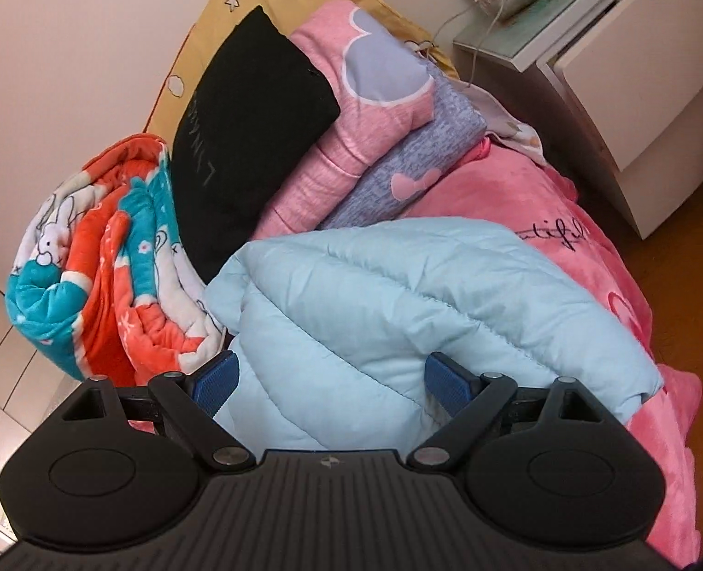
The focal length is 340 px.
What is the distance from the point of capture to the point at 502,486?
0.153 feet

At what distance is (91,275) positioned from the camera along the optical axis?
44.1 cm

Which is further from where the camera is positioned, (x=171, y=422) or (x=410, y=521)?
(x=171, y=422)

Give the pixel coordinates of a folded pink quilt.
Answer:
[353,120]

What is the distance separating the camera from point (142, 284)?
0.484m

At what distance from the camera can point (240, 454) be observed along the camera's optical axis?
5.8cm

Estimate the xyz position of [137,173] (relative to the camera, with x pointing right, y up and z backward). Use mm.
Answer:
(-446, 232, -583)

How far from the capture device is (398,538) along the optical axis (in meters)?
0.039

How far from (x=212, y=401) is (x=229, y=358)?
0.070 ft

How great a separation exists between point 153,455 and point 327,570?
0.039m

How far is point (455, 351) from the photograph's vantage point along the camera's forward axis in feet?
0.457

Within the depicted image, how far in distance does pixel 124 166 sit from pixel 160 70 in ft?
1.103

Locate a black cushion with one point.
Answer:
(242,134)

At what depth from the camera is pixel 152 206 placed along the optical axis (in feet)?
1.813

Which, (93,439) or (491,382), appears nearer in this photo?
(93,439)

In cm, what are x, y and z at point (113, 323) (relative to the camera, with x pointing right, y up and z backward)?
(-38.7, -6.3, -45.5)

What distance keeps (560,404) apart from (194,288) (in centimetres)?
52.5

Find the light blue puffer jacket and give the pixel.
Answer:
[399, 314]

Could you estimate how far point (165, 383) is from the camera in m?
0.083

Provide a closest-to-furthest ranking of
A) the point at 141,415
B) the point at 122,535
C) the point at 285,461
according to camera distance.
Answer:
the point at 122,535 < the point at 285,461 < the point at 141,415
